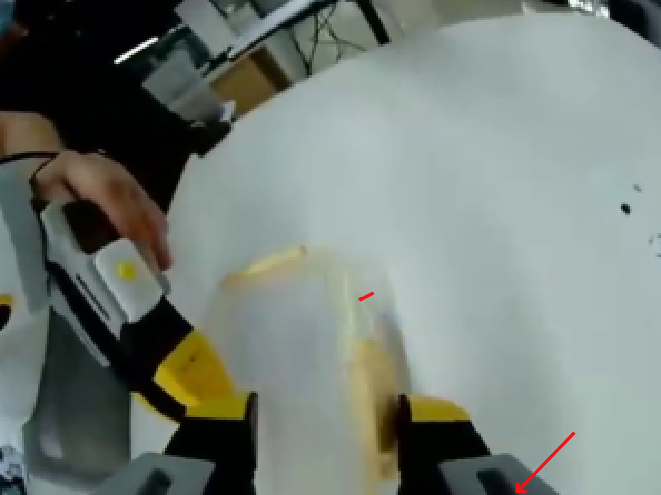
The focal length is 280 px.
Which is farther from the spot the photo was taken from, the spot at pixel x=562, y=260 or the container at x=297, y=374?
the container at x=297, y=374
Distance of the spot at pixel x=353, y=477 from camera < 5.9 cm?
no
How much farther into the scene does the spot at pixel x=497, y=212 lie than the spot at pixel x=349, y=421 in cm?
~2.6 cm
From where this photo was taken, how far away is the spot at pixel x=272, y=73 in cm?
~165.0 cm
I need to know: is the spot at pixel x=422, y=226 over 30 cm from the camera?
no
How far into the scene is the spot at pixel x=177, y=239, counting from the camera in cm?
~39.9 cm
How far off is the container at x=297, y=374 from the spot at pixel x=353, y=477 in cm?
~8.7 cm
